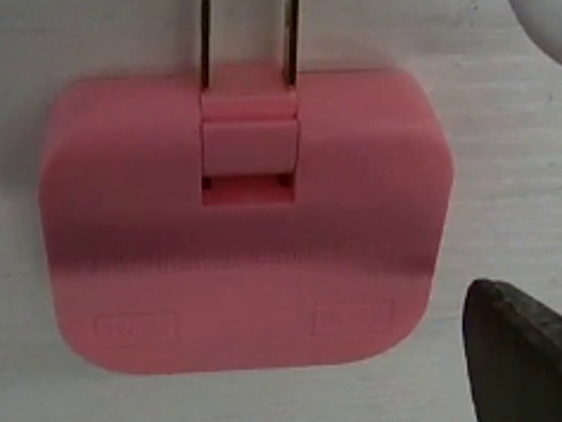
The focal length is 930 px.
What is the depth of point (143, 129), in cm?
13.8
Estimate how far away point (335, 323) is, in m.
0.162
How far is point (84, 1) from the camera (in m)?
0.139
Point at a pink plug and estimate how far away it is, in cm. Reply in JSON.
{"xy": [245, 216], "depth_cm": 14.6}
